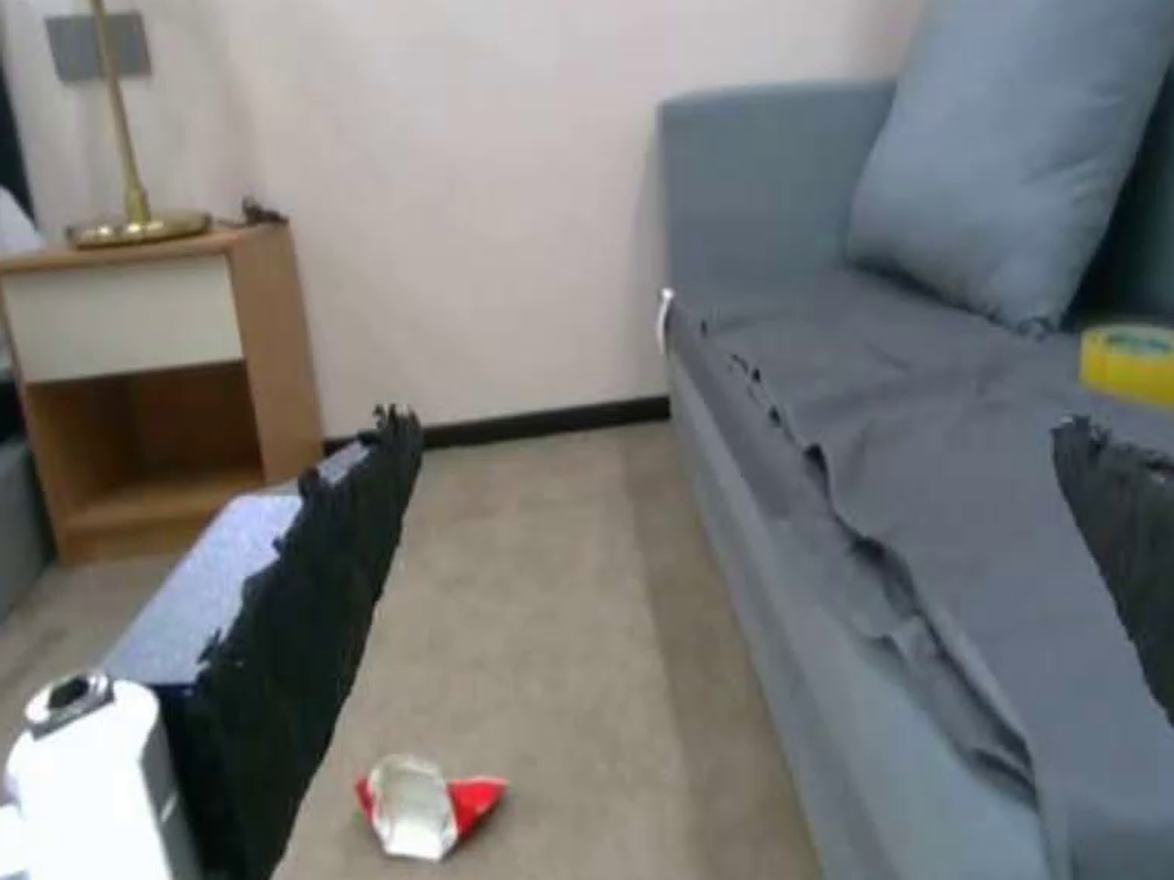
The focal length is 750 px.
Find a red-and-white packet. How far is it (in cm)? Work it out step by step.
Pixel: (423, 814)
Edge pixels: (356, 794), (477, 825)
Size in the image = √((477 - 356)² + (825 - 794)²) = 125 px
Real size ≈ 13.9 cm
Distance = focal length × real size / size in the image = 750 × 13.9 / 125 = 83.4 cm
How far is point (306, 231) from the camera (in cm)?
166.3
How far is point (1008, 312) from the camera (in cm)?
105.6
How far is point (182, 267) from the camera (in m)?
1.323
